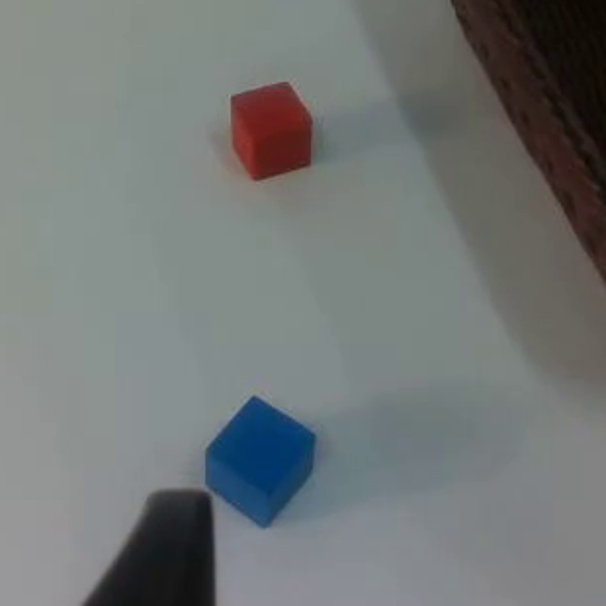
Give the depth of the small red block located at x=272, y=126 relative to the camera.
52.7 cm
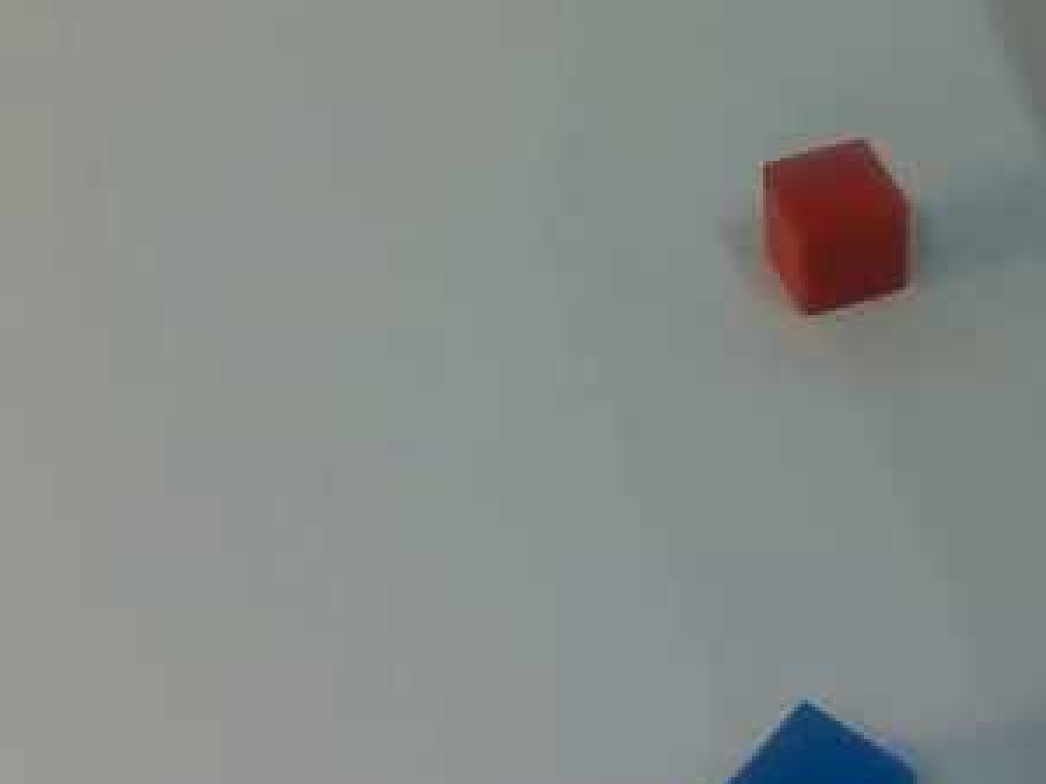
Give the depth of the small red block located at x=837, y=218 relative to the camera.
52.7 cm
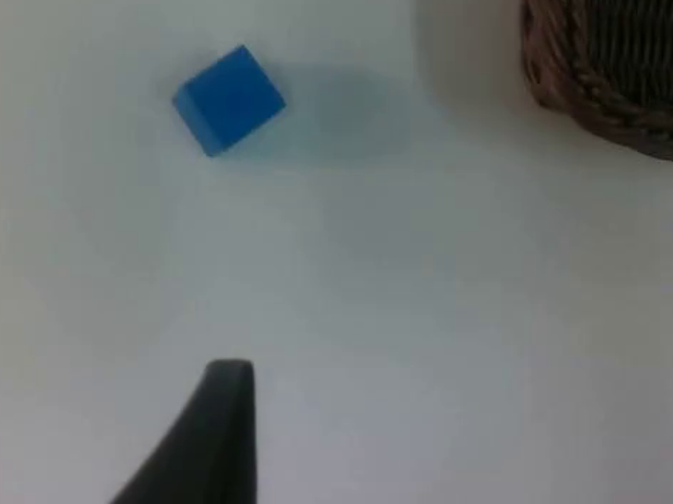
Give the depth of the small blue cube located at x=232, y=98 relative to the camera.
32.1 cm
